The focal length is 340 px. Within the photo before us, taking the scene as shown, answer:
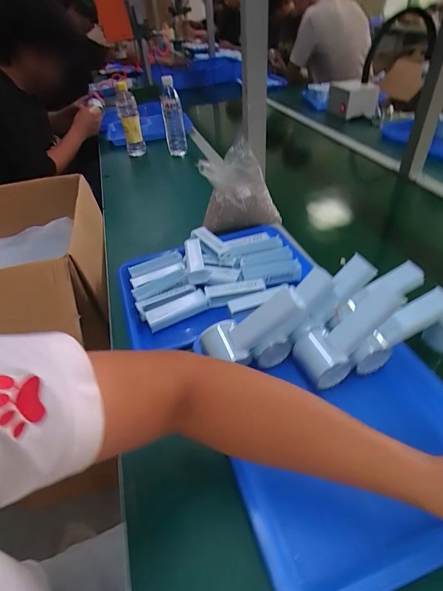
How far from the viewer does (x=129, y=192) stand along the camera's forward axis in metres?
1.23

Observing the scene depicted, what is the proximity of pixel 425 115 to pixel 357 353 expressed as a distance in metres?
0.69

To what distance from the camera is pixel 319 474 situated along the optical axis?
0.29 meters

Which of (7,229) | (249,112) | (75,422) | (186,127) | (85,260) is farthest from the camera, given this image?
(186,127)

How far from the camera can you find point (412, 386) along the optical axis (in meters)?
0.43

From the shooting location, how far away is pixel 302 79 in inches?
73.20

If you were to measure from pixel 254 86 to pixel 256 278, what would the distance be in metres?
0.37

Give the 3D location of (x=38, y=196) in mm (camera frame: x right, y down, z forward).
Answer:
(-444, -241, 822)

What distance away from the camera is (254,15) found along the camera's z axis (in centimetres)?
55.1

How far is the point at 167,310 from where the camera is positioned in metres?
0.54

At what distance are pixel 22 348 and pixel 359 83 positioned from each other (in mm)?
1614

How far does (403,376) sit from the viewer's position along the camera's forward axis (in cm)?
43.9

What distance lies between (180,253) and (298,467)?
1.478 feet

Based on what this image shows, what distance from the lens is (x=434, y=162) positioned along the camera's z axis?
98.1cm

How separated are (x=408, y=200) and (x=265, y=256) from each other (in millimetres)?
612

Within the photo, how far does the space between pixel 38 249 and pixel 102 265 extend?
0.543 ft

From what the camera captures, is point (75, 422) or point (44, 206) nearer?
point (75, 422)

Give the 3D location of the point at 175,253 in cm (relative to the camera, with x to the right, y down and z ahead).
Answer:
(-8.9, -8.0, 64.9)

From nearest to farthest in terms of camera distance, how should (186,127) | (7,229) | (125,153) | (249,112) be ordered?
(249,112)
(7,229)
(125,153)
(186,127)

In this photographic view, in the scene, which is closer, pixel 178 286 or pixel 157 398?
pixel 157 398

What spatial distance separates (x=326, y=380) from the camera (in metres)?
0.43

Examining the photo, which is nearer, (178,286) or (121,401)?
(121,401)

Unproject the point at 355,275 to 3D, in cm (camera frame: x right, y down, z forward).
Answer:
(17.5, -2.6, 44.5)
